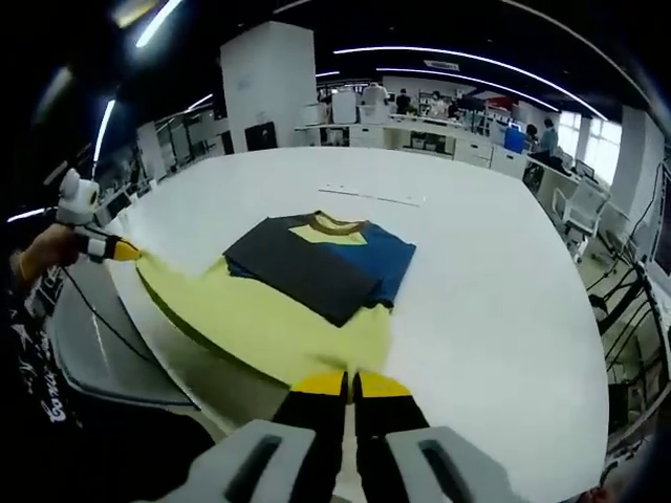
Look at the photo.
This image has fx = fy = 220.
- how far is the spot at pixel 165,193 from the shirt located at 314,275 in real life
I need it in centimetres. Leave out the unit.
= 125.2
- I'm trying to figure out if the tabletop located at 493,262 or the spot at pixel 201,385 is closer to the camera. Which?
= spot at pixel 201,385
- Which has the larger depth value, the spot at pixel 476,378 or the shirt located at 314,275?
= shirt located at 314,275
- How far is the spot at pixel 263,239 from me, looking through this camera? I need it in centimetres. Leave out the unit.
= 41.8
